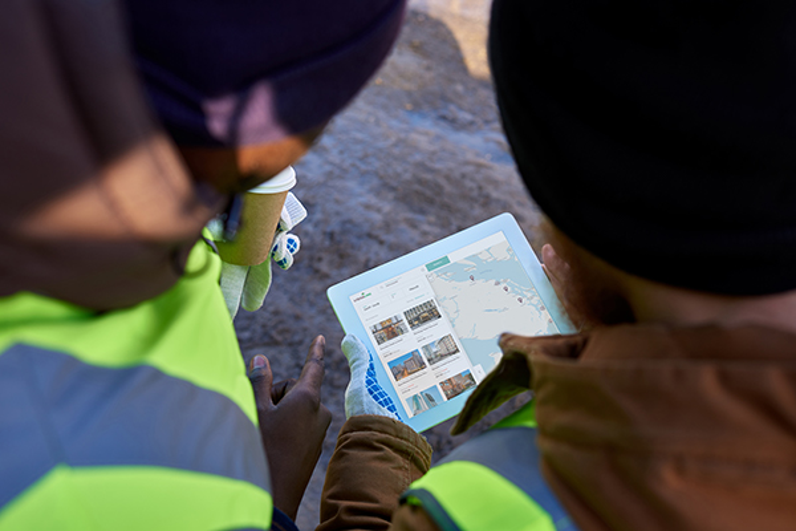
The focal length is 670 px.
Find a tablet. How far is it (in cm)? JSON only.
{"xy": [449, 315], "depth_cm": 82.2}
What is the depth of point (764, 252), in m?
0.424
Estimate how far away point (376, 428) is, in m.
0.708
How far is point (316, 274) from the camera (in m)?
1.113
